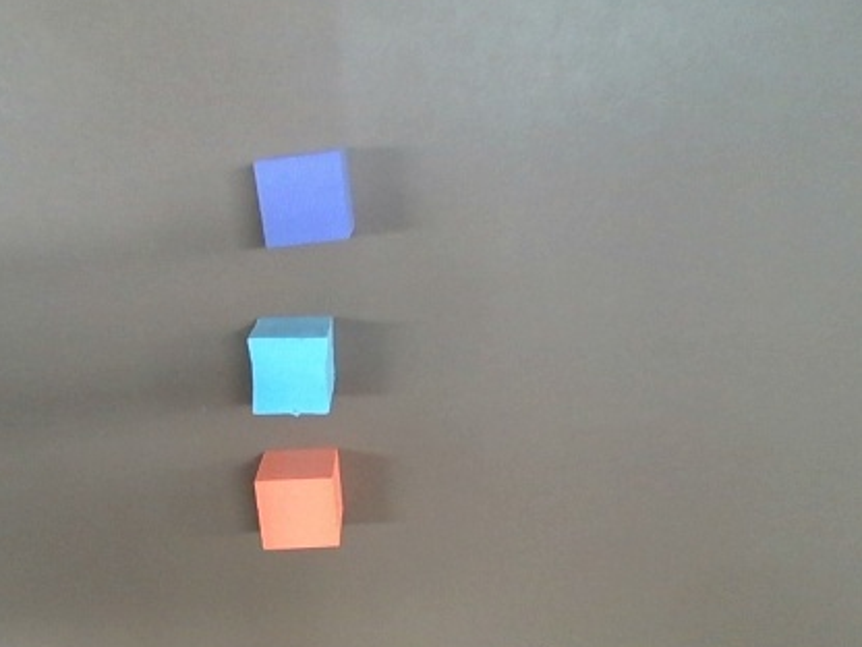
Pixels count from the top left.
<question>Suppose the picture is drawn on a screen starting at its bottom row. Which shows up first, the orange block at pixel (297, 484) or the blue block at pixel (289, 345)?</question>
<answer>the orange block</answer>
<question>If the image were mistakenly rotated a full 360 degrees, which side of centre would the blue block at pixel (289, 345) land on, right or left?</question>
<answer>left</answer>
